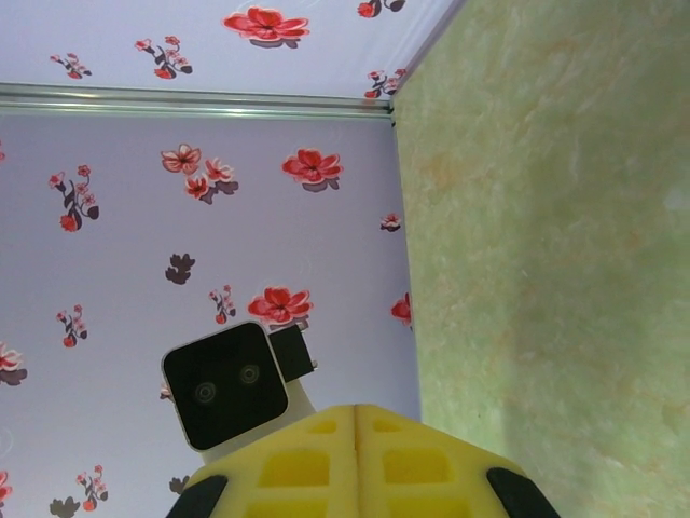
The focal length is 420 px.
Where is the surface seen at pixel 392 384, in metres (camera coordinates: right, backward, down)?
(0.088, -0.821, 0.244)

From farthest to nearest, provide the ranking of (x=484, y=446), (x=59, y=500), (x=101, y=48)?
(x=59, y=500) > (x=101, y=48) > (x=484, y=446)

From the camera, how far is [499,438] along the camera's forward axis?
507 millimetres

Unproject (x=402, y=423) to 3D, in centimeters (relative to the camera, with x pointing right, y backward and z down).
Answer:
(1.0, -8.0, 3.1)

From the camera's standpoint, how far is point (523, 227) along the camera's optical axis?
44.4 cm

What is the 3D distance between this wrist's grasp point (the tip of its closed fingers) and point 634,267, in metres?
0.319

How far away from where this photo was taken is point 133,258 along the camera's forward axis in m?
0.733

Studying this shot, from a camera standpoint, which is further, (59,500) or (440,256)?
(59,500)

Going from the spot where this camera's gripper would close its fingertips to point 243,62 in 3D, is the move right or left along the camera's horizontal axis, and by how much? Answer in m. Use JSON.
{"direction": "left", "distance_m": 0.172}

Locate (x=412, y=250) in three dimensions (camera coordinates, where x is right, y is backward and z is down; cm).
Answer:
(11.1, -72.7, -1.5)

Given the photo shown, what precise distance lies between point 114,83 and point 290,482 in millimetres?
814

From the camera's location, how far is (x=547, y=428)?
0.426 m

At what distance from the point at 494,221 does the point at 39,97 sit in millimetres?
757

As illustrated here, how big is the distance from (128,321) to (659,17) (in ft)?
2.580

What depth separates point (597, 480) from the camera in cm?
36.6

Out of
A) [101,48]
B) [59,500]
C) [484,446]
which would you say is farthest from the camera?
[59,500]

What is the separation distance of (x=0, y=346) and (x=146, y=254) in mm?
264

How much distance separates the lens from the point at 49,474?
2.209 feet

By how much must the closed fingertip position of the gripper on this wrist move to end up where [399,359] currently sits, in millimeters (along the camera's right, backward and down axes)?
(100, -737, 161)

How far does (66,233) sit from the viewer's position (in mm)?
711

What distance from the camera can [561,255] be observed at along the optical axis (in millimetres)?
395

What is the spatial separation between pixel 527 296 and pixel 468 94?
26.6 cm

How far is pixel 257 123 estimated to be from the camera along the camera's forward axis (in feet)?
2.651

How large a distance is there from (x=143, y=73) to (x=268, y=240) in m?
0.345

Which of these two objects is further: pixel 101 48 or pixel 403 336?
pixel 403 336

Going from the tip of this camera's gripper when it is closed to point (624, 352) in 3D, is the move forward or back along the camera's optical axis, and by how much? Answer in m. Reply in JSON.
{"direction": "forward", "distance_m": 0.241}

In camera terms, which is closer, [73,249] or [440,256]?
[440,256]
